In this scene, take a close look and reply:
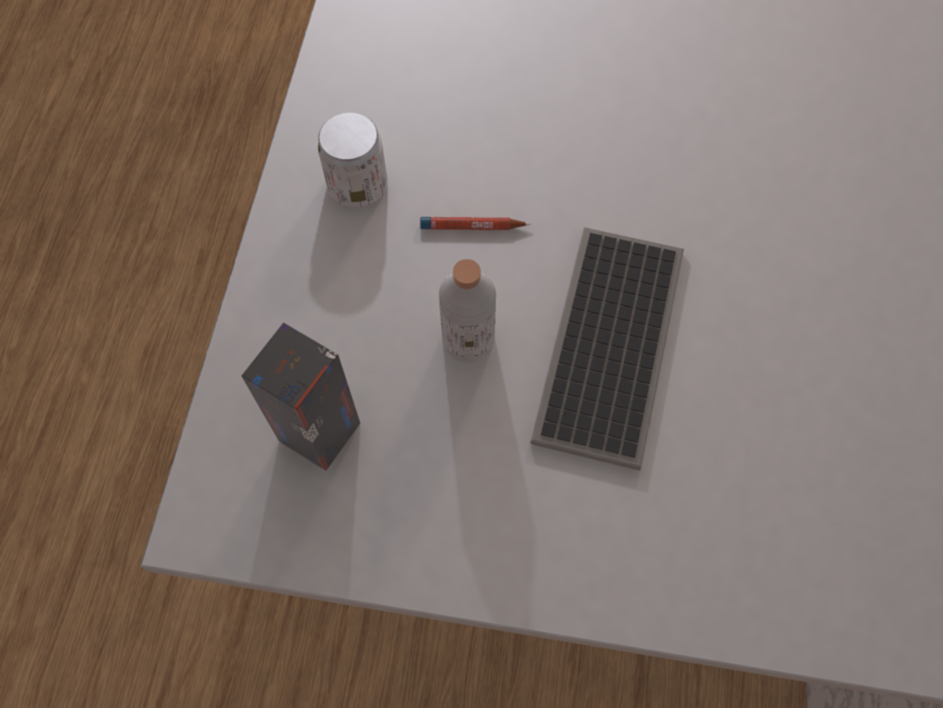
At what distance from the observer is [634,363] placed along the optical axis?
1132 mm

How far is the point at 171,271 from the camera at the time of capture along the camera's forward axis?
218.1 cm

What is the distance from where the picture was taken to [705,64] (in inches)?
52.90

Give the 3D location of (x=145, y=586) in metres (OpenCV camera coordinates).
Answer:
(-0.648, 0.462, 1.880)

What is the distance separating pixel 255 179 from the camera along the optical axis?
7.502ft

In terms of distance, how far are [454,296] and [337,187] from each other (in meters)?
0.28

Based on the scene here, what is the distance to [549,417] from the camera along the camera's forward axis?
1103 millimetres

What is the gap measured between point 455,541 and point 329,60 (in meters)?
0.72

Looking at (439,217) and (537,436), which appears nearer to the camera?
(537,436)

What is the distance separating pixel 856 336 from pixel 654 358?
0.26 meters

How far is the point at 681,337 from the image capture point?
116.4 cm

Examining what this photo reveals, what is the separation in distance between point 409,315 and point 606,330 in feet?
0.80

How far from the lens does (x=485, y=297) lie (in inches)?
40.96

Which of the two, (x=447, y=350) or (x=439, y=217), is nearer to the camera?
(x=447, y=350)

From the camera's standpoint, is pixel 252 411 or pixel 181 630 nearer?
pixel 252 411

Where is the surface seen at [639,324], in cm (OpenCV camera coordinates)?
(20.5, -3.6, 115.6)

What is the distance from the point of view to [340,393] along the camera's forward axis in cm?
100.7

